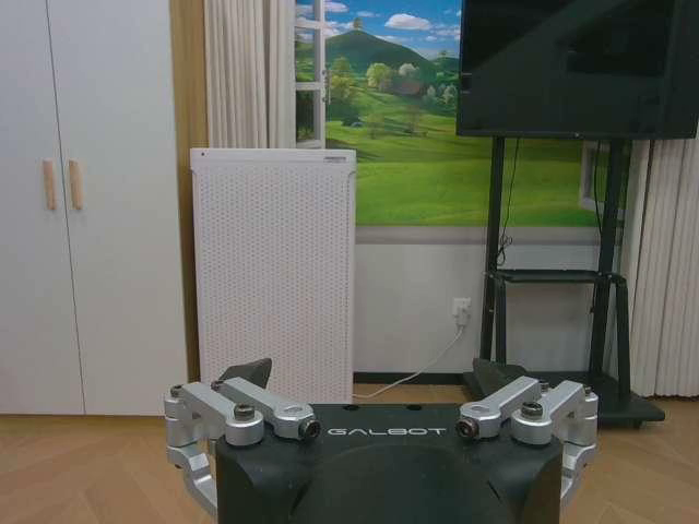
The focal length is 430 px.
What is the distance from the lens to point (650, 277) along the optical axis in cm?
186.2

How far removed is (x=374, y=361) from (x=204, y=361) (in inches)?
32.94

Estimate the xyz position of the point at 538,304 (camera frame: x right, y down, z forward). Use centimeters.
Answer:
(89.0, 16.2, 202.6)

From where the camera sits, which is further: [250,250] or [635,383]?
[635,383]

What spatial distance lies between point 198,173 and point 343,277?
598 mm

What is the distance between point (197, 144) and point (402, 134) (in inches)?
34.03

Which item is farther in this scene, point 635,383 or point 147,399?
point 635,383

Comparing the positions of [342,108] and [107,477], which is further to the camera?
[342,108]

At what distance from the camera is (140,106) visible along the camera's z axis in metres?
1.419

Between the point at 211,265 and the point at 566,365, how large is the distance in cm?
170.3

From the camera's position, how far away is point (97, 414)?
5.304 feet

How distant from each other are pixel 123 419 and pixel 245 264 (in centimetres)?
84.2

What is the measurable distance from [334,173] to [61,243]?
38.93 inches

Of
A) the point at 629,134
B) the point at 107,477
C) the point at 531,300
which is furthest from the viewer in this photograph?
the point at 531,300

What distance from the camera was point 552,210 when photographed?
195.0cm

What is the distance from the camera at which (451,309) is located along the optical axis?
6.674ft

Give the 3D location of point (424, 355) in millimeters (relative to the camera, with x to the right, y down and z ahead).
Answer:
(355, 412, 2071)

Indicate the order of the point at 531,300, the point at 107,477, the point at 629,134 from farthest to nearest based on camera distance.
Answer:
the point at 531,300
the point at 629,134
the point at 107,477

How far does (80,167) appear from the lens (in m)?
1.454

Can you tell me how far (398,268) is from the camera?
6.573 ft

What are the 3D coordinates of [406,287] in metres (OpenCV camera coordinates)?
(0.264, 0.084, 2.019)

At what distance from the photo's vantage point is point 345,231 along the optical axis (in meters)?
1.463

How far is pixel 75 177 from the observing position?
4.786ft
